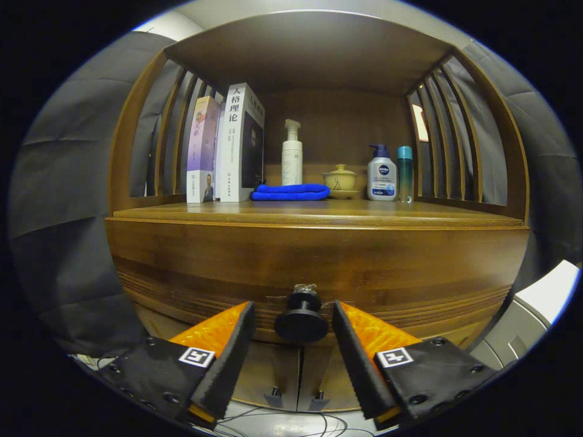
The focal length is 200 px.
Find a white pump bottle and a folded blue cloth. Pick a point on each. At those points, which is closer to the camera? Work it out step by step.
White pump bottle: pixel (292, 154), depth ≈ 38.3 cm
Folded blue cloth: pixel (291, 192), depth ≈ 34.6 cm
Depths: 34.6 < 38.3
Answer: folded blue cloth
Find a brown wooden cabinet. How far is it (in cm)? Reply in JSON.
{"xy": [318, 255], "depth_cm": 15.2}
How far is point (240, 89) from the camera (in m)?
0.274
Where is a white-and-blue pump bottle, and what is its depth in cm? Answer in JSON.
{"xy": [382, 173], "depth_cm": 37.8}
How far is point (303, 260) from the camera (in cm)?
15.4
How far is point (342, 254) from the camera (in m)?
0.149
